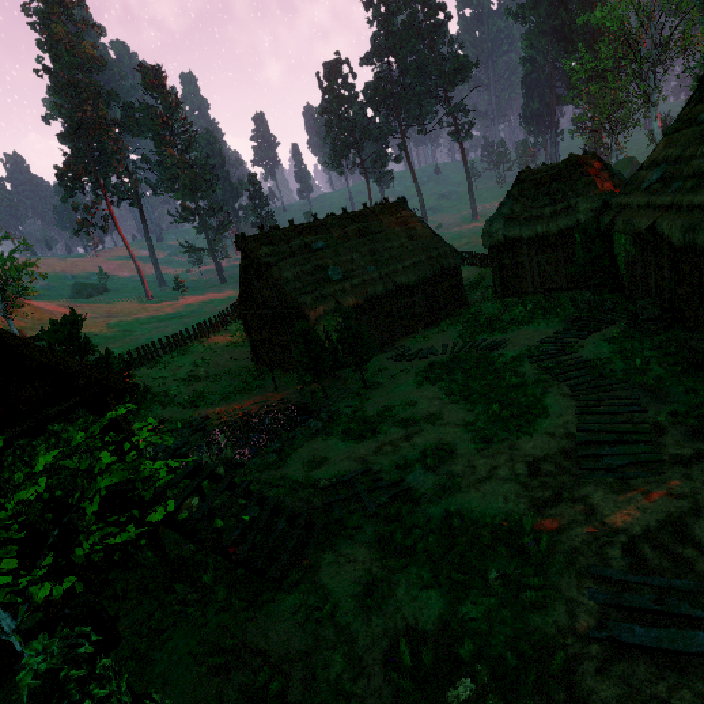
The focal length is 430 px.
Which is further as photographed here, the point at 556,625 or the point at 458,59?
the point at 458,59

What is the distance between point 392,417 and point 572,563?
8.22 meters

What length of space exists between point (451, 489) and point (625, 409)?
4891 mm

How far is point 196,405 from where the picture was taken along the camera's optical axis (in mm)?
23109

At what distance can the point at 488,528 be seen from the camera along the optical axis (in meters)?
7.63

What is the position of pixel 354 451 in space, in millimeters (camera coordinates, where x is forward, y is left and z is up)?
(12509, -77, -2918)

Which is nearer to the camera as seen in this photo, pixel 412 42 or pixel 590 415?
pixel 590 415

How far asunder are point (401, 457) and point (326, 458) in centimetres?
250

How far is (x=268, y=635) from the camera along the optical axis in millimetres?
6775

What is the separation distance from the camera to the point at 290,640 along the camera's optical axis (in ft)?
21.8

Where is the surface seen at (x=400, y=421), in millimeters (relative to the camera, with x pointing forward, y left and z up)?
(13259, -1503, -2177)

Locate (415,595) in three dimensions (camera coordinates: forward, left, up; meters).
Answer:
(6.74, -1.01, -3.88)

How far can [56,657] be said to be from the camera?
2799 mm

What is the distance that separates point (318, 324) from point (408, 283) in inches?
254

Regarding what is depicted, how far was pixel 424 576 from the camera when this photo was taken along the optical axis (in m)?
7.01

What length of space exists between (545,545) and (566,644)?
1.55 metres

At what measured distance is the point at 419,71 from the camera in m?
66.0

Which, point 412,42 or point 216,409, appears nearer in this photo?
point 216,409

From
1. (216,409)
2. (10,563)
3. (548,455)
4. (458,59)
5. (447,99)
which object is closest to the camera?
(10,563)

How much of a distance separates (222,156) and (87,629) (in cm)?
8558

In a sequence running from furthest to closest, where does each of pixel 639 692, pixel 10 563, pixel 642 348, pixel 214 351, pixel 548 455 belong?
pixel 214 351 > pixel 642 348 > pixel 548 455 > pixel 639 692 > pixel 10 563

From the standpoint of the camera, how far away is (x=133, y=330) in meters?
47.5

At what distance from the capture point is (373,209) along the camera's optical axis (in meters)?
28.7
